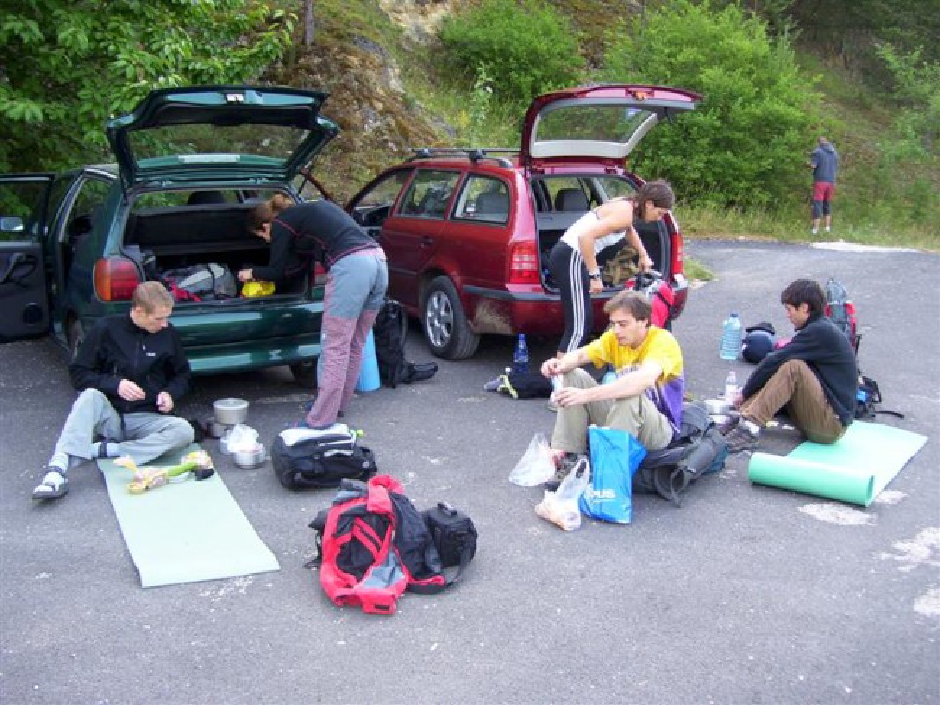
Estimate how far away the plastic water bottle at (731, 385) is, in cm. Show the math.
Edges: (732, 370), (729, 404)
Physical size ≈ 24.4 cm
Apparent size = √((732 - 729)² + (404 - 370)²) = 34 px
Focal length ≈ 920 px
Depth = focal length · physical size / apparent size = 920 · 24.4 / 34 = 660.2 cm
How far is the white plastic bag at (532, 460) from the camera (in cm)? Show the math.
Edges: (543, 434), (511, 483)
Physical size ≈ 34.0 cm
Apparent size = √((543 - 511)² + (483 - 434)²) = 59 px
Depth = focal length · physical size / apparent size = 920 · 34.0 / 59 = 530.2 cm
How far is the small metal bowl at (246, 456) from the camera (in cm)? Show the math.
Edges: (234, 463), (266, 451)
Physical size ≈ 20.1 cm
Apparent size = √((266 - 234)² + (463 - 451)²) = 34 px
Depth = focal length · physical size / apparent size = 920 · 20.1 / 34 = 543.9 cm
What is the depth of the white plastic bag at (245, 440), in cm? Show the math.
Edges: (226, 443), (260, 444)
Physical size ≈ 20.1 cm
Apparent size = √((260 - 226)² + (444 - 443)²) = 34 px
Depth = focal length · physical size / apparent size = 920 · 20.1 / 34 = 543.9 cm
